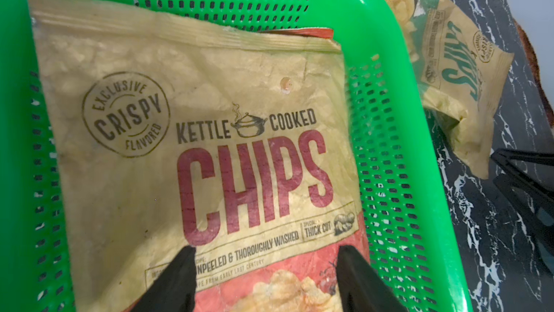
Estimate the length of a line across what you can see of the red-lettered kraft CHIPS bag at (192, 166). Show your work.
Actual size ≈ 18.7 cm
Opposite edges: (61, 183), (350, 146)
Size in the image = √((350 - 61)² + (183 - 146)²) = 291 px
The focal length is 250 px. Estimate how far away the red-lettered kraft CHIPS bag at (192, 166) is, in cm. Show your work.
Distance from the camera = focal length × actual size / size in the image = 250 × 18.7 / 291 = 16.1 cm
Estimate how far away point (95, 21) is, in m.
0.124
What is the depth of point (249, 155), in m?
0.167
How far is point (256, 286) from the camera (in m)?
0.158
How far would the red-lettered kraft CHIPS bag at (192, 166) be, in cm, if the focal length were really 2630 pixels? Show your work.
Distance from the camera = focal length × actual size / size in the image = 2630 × 18.7 / 291 = 169.0 cm
